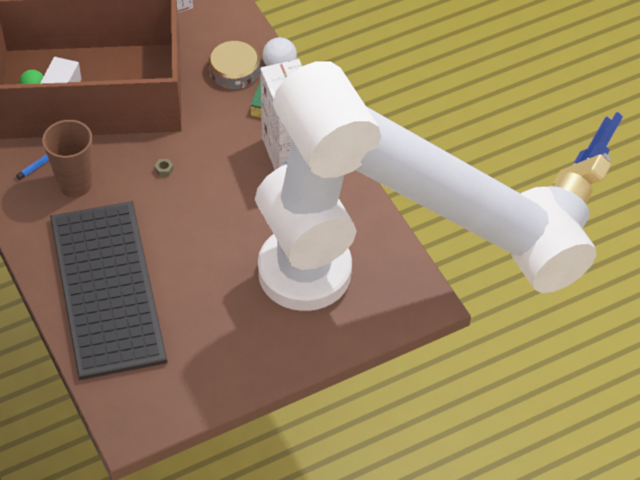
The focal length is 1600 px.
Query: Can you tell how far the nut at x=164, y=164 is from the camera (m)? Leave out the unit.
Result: 2.55
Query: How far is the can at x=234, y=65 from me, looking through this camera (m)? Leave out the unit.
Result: 2.64
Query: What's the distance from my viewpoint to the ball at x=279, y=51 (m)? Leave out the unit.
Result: 2.63
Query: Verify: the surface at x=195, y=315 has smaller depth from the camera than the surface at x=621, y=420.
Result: Yes
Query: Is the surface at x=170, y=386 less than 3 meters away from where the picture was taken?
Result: Yes
